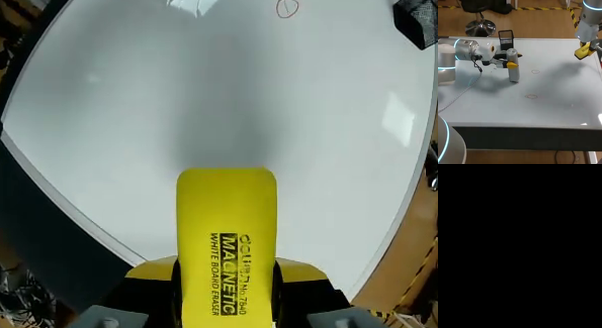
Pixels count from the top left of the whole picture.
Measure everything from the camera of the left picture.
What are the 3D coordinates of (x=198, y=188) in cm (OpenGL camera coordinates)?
(-1.0, -1.2, -10.4)

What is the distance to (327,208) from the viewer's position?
199mm

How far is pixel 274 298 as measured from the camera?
8.8 centimetres

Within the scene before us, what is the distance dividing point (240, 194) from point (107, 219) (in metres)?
0.172

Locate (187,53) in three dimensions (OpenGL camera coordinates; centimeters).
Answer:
(-3.4, 11.6, -20.0)

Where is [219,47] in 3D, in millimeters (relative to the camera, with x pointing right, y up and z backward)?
(-1, 121, -199)

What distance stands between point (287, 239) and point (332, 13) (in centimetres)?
28.4

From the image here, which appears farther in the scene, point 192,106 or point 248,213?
point 192,106

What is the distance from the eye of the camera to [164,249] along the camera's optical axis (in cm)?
20.3

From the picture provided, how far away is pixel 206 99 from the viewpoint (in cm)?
20.0

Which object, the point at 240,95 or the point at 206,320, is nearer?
the point at 206,320

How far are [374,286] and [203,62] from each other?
1.190 ft

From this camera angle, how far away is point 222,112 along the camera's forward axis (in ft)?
0.656

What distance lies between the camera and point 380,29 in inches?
7.62

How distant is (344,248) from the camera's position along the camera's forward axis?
19.9 cm

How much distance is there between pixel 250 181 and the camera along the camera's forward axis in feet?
0.343

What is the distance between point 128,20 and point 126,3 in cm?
3.5

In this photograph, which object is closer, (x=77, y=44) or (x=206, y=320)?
(x=206, y=320)

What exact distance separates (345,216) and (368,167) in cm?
6.1

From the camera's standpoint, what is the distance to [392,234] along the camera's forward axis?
0.198m

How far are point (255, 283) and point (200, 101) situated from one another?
0.166 meters
